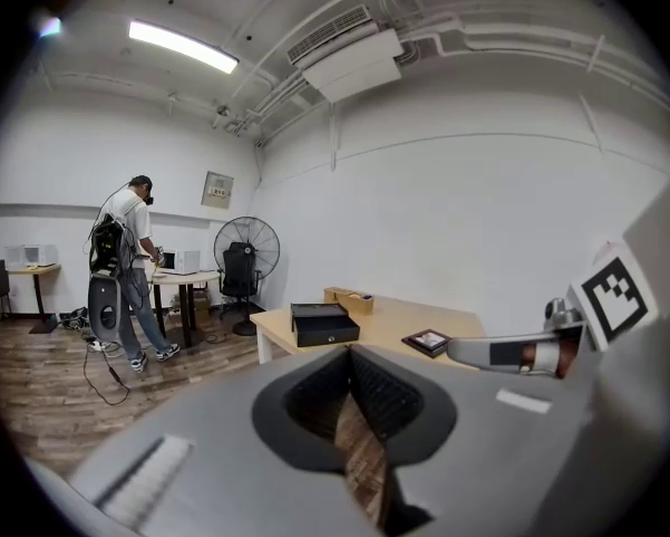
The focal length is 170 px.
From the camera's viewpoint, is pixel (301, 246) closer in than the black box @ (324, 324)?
no
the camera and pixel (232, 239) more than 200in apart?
no
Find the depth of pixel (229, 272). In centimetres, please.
About 215.3cm from the camera.
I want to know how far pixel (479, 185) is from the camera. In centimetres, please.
86.6cm, roughly.
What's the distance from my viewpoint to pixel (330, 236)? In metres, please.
1.716m.
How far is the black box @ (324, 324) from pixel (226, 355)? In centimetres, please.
About 140.1cm.
